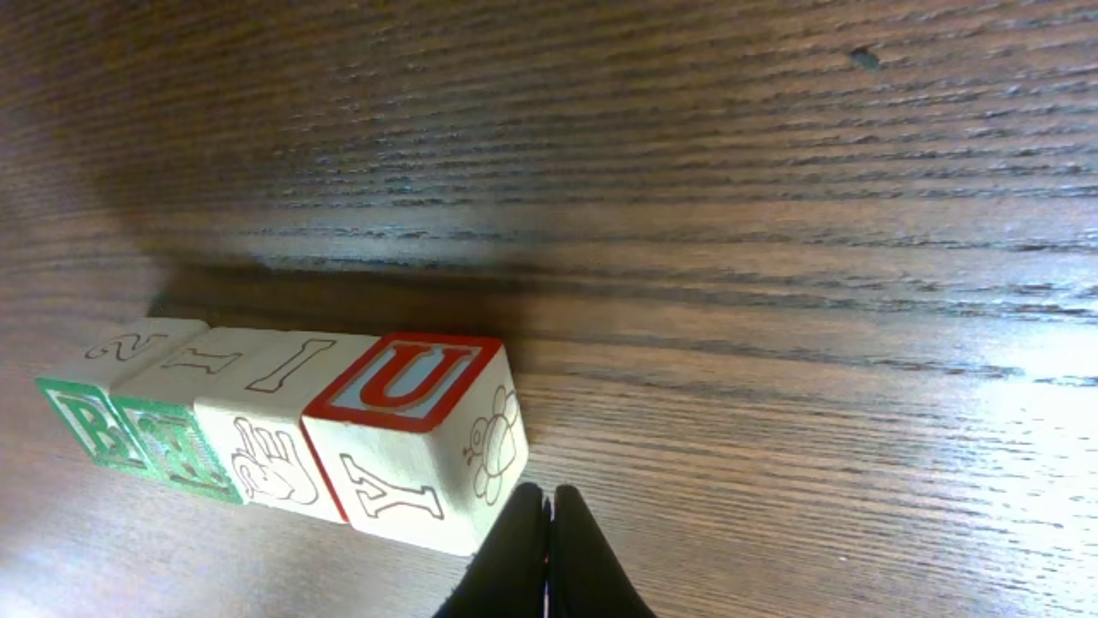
width across the block at (414, 421): 4 centimeters
measured depth of the block at (414, 421): 9 centimeters
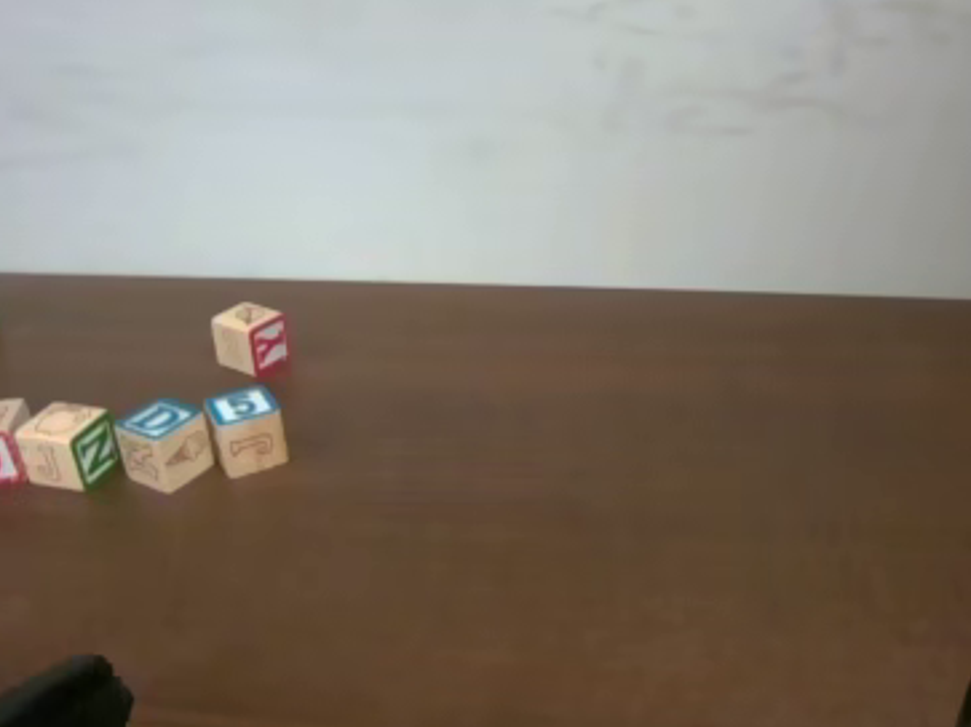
measured depth of the block at (159, 431): 40 centimeters
